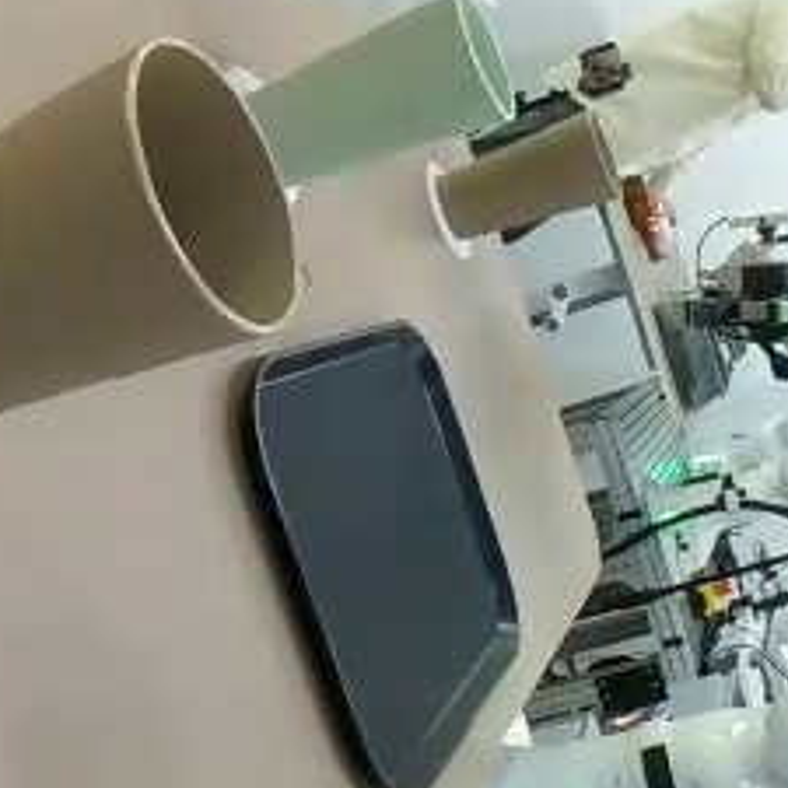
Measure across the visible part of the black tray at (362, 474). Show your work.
Physical size ≈ 26.3 cm
Edge pixels: (317, 344), (456, 748)
Size in pixels = √((456 − 317)² + (748 − 344)²) = 427 px
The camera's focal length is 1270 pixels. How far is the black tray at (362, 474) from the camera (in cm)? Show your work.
Distance = focal length × physical size ÷ size in pixels = 1270 × 26.3 ÷ 427 = 78.2 cm
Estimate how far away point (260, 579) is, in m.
0.64
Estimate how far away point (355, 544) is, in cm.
75.3
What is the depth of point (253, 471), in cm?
64.9
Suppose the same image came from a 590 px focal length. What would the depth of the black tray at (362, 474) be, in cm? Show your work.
Distance = focal length × physical size ÷ size in pixels = 590 × 26.3 ÷ 427 = 36.3 cm
